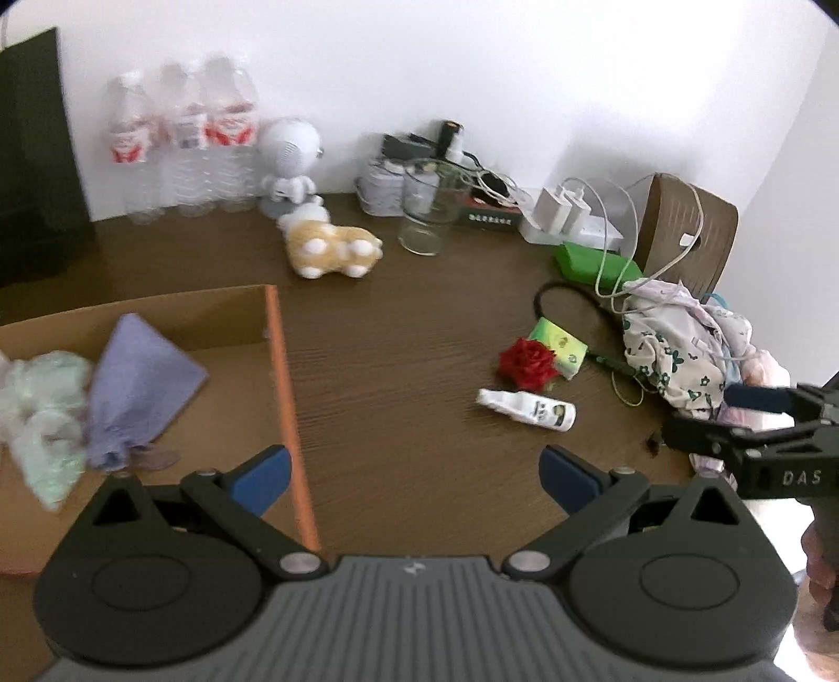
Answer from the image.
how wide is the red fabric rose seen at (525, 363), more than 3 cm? Yes.
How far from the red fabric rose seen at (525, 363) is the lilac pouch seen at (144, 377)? 35.5 cm.
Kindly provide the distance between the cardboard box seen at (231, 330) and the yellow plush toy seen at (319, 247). 13.1 cm.
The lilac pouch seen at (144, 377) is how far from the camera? 27.1 cm.
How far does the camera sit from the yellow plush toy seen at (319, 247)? 40.4 cm.
